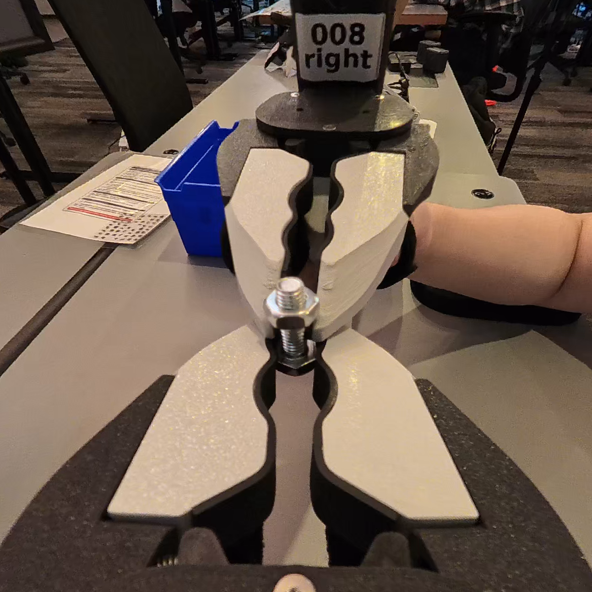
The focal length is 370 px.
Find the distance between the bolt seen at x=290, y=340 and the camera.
The bolt seen at x=290, y=340 sits about 10.7 centimetres away.
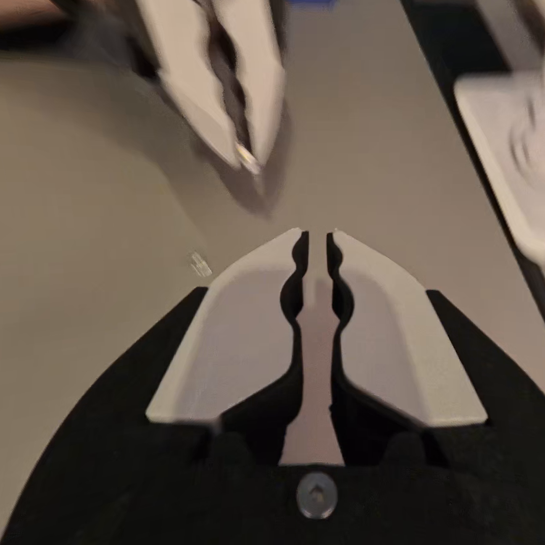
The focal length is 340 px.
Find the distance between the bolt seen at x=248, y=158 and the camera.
The bolt seen at x=248, y=158 sits about 19.7 centimetres away.
